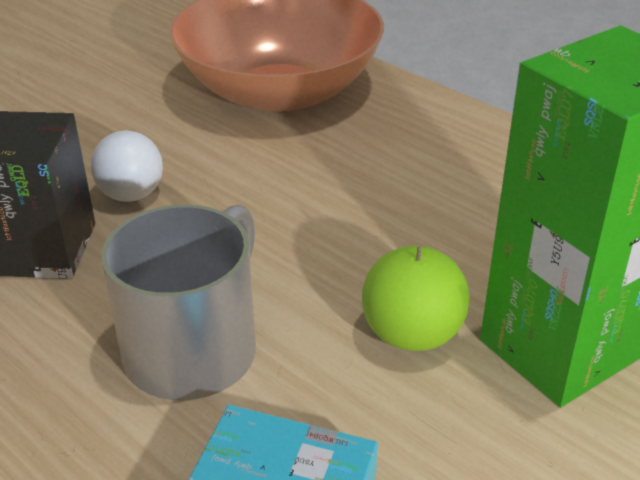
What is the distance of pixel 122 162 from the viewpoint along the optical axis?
0.657 m

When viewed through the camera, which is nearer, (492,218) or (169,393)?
(169,393)

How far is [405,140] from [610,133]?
1.132ft

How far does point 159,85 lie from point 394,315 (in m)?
0.402

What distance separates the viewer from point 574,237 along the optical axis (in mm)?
467

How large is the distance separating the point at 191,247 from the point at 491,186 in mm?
258

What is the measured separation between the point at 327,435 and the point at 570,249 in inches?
6.28

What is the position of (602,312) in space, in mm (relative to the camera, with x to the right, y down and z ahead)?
(153, 39, 496)

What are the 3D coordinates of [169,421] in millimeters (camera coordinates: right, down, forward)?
(-86, 104, 523)

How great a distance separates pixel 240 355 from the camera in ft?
1.769

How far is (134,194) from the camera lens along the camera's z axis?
2.199ft

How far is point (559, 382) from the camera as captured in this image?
20.50 inches

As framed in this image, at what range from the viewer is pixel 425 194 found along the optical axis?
698 mm

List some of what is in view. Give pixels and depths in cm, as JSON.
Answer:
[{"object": "box", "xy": [570, 219], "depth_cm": 46.4}, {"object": "bowl", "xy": [277, 48], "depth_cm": 86.7}]

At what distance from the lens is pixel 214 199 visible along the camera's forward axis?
69.4 centimetres

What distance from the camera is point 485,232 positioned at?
660mm

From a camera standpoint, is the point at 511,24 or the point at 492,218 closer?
the point at 492,218

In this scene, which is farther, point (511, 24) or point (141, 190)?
point (511, 24)
